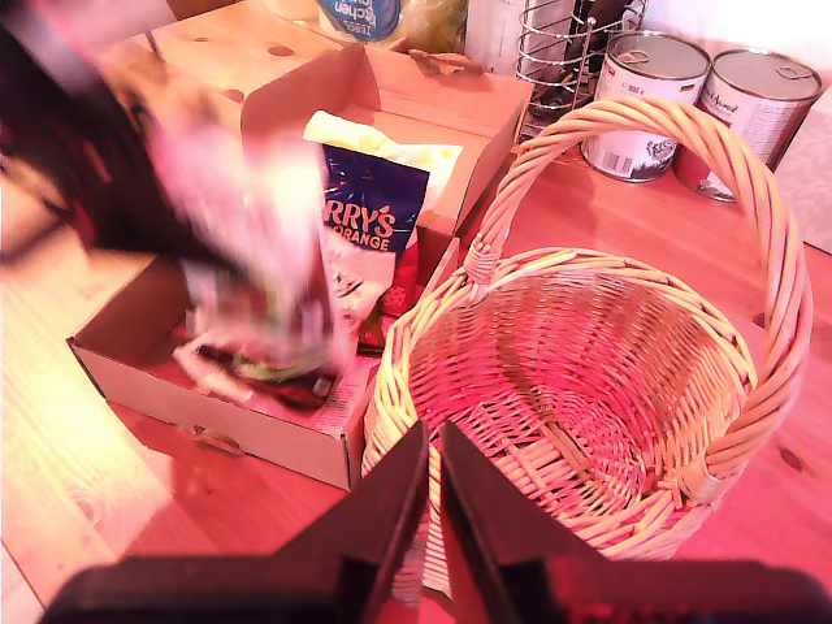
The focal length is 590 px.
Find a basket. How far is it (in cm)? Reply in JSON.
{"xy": [572, 390], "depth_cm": 41.9}
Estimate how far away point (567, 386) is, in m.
0.418
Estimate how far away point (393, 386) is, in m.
0.279
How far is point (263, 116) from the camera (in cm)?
51.1
